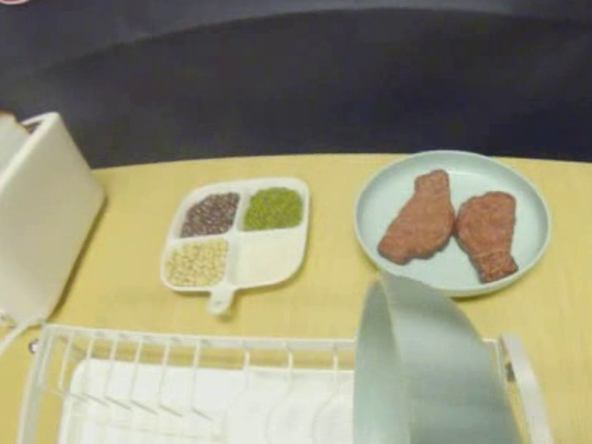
Question: I want to know how far the divided tray at (x=241, y=235) is from the white dish rack at (x=151, y=437). Use cm.
Answer: Best guess: 25.6 centimeters.

Question: I want to know how far point (x=134, y=122) is from point (x=353, y=134). Use cm.
Answer: Best guess: 37.9 centimeters.

Question: I want to know how far point (x=530, y=162) is from point (x=585, y=441). Use cm.
Answer: Best guess: 39.9 centimeters.

Question: I want to know how far point (x=499, y=210) is from point (x=262, y=291). Use cm.
Answer: Best guess: 26.7 centimeters.

Question: how about point (x=380, y=125), is it farther than 30 centimeters from the camera
Answer: Yes.

